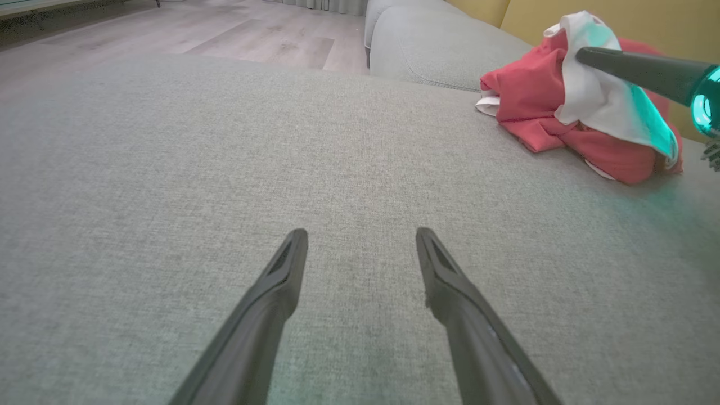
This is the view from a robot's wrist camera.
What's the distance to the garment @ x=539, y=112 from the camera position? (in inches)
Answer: 9.0
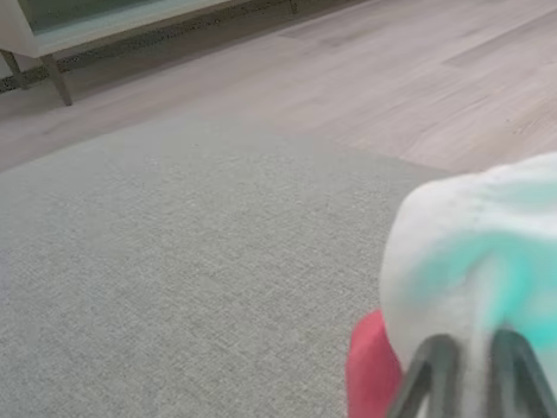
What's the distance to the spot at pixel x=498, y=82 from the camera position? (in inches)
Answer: 58.4
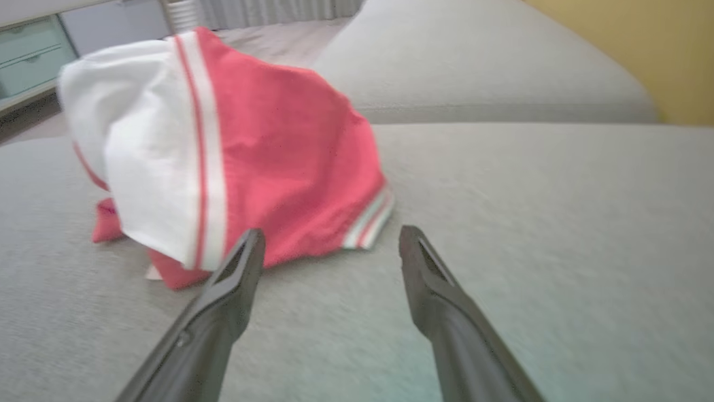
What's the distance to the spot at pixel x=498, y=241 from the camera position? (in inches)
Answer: 7.4
